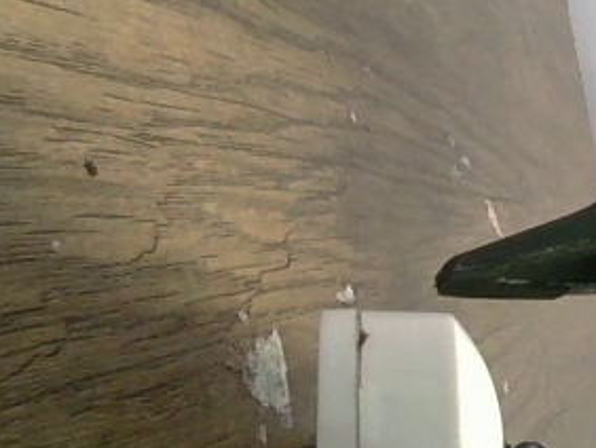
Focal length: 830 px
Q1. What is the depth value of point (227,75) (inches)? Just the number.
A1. 6.7

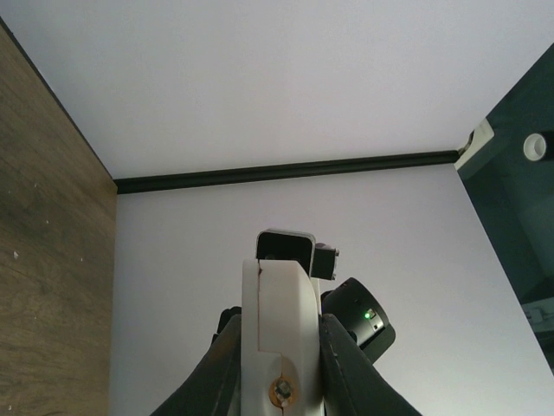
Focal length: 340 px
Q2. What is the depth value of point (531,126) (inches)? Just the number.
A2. 102.6

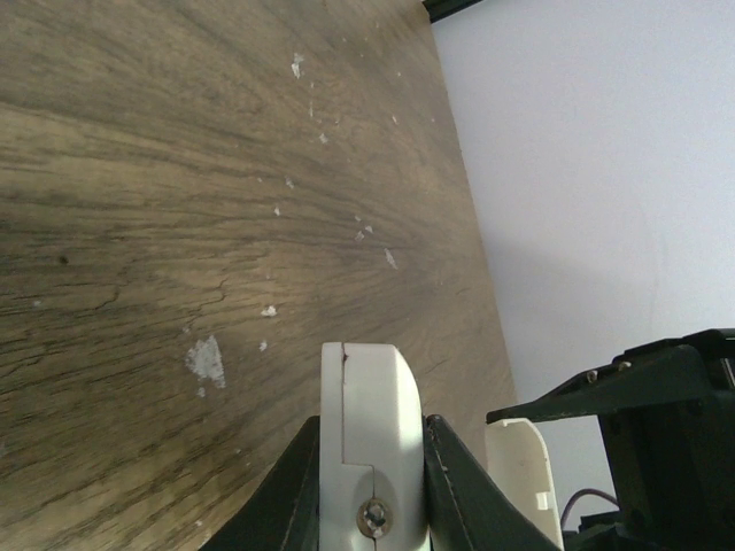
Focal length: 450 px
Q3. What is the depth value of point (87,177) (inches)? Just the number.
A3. 5.3

